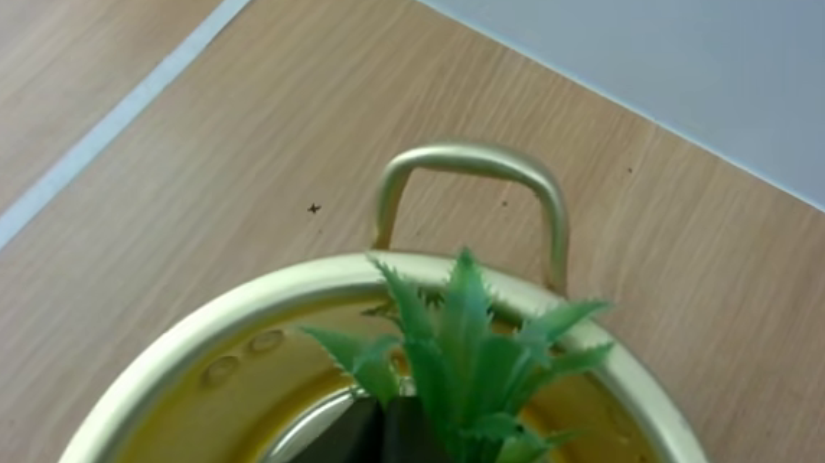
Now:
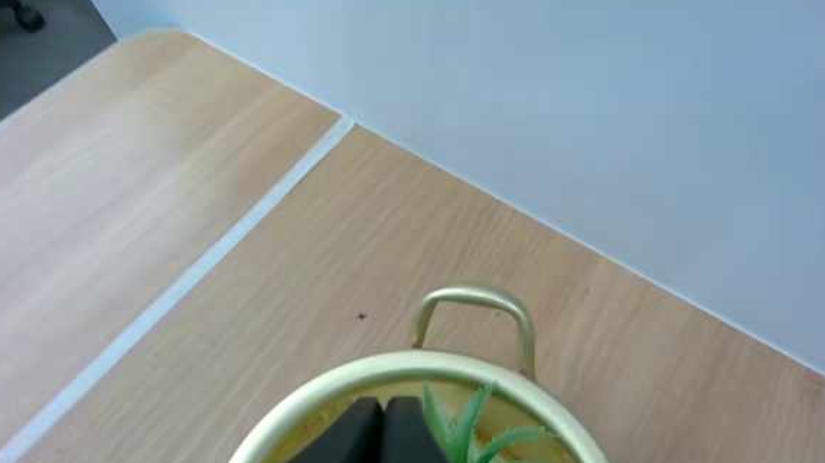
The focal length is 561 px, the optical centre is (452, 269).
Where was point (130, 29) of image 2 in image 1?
out of view
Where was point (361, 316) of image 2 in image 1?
[313, 209]
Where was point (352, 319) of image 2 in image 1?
[301, 213]
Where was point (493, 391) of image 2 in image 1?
[499, 313]
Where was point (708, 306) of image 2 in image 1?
[801, 189]
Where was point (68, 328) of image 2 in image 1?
out of view
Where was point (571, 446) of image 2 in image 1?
[634, 404]
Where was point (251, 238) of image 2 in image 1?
[161, 104]
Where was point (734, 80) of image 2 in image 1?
out of view
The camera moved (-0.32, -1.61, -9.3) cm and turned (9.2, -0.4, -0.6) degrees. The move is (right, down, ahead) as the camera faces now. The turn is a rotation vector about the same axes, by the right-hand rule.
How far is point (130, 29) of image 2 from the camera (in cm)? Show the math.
In image 1: out of view, so can't triangulate
Estimated depth ≈ 53.2 cm
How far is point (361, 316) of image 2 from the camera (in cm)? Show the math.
In image 1: (313, 209)
Lens distortion: small
With the camera's turn undone = (313, 209) rotated by (-9.2, 0.4, 0.6) degrees = (318, 298)
Shift in x = 318 − 361 = -43 px
Pixels from centre = 318 − 452 = -134 px
Depth = (focal length × move right − pixels from centre × move ahead) / shift = (561 × (-0.32) − (-134) × (-9.3)) / (-43) = (-179.52 − 1246.2) / (-43) = -1425.72 / (-43) = 33.2 cm
